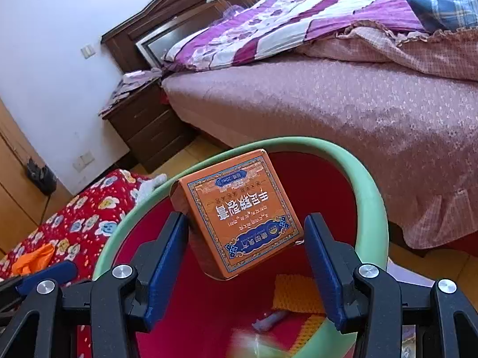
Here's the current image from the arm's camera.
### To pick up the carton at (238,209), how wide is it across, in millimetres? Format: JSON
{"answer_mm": 46}

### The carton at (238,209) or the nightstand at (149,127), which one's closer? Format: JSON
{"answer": "carton"}

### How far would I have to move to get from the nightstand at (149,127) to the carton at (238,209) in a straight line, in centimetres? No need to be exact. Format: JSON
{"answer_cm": 176}

